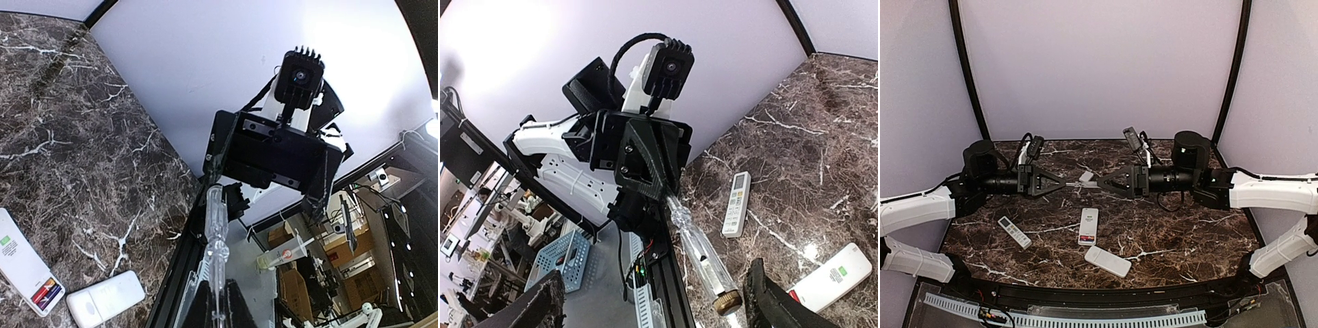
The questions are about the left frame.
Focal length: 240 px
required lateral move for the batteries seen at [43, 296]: left
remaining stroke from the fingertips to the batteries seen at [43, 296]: 2.2 inches
